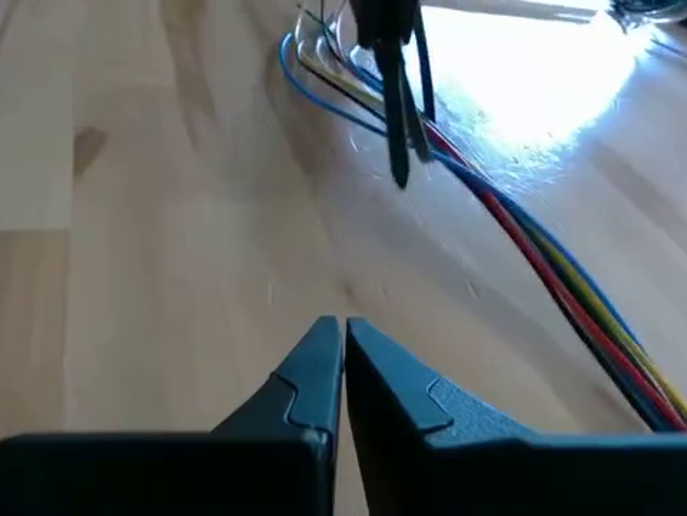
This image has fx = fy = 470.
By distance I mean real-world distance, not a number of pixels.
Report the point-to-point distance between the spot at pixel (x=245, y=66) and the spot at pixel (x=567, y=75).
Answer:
25.8 cm
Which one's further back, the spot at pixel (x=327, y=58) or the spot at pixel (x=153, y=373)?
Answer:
the spot at pixel (x=327, y=58)
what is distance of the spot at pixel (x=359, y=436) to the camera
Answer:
8.7 cm
